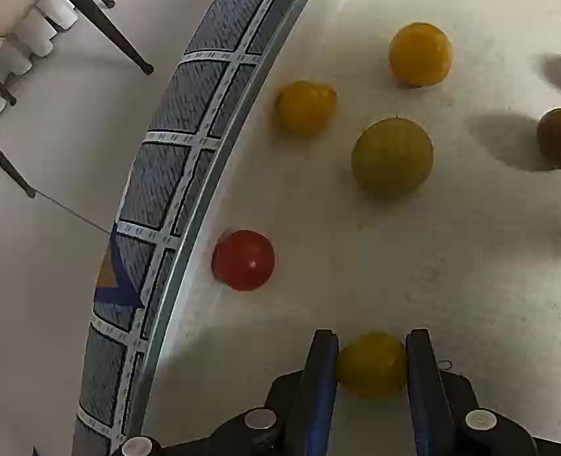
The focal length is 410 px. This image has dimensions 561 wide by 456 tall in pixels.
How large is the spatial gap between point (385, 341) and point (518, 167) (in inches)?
3.11

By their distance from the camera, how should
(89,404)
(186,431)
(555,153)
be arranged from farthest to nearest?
(89,404), (186,431), (555,153)

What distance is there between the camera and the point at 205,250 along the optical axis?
0.414 ft

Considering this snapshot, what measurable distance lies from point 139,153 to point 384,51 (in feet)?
0.38

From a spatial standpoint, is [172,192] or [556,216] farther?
[172,192]

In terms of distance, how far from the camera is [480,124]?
0.438 ft

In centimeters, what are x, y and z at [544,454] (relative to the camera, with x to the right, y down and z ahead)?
(4.9, 4.5, 5.7)

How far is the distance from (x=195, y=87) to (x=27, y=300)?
3.186 feet

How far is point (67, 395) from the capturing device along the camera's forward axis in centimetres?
79.7

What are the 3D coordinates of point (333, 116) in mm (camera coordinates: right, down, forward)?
(19, -42, 149)

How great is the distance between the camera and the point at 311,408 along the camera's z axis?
0.263 ft

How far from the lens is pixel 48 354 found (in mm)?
834

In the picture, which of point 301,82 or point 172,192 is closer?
point 301,82

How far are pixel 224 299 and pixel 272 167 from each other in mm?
50

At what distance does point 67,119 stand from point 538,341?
115.1 cm

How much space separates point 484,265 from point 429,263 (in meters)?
0.02

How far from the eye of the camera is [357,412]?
0.12 m

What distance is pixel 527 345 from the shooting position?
11.1 cm

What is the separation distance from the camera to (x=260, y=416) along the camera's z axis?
0.08m

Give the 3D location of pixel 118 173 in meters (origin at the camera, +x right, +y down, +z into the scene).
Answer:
(-0.373, -0.121, 0.873)

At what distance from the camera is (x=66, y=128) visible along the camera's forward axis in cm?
97.2

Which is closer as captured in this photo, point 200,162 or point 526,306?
point 526,306

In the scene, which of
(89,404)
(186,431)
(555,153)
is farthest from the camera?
(89,404)
